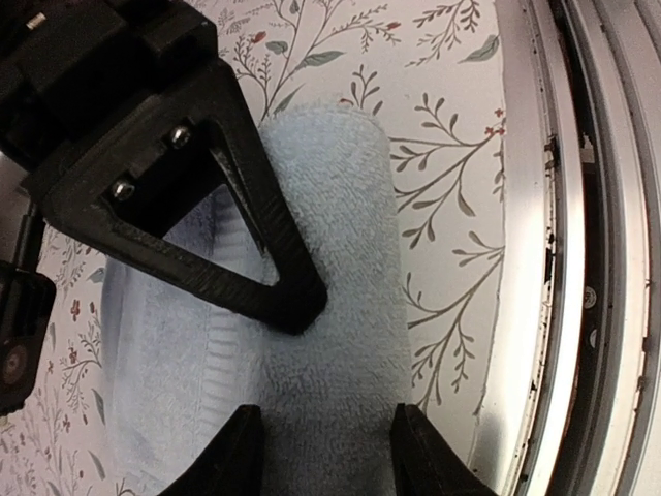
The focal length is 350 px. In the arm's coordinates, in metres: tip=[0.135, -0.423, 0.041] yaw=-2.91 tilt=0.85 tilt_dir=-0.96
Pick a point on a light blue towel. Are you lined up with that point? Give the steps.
Light blue towel: at (187, 361)
Where the gripper would land, going straight down: (329, 421)
Gap right in the picture ≈ -0.083 m
Gap up in the picture ≈ 0.015 m
Picture right, in the arm's axes = (cos(yaw), sin(yaw)) = (cos(-2.91), sin(-2.91)) = (-0.973, -0.230)
Picture up, in the arm's axes = (-sin(yaw), cos(yaw)) = (0.230, -0.973)
Move = gap right × picture right + gap up × picture up = -0.083 × (-0.973, -0.230) + 0.015 × (0.230, -0.973) = (0.084, 0.004) m
Target = tip + move = (0.135, -0.423) + (0.084, 0.004) = (0.219, -0.419) m
Length of the move = √(0.084² + 0.004²) = 0.084 m
Lined up (within 0.02 m)? 0.084 ≥ 0.02, so no
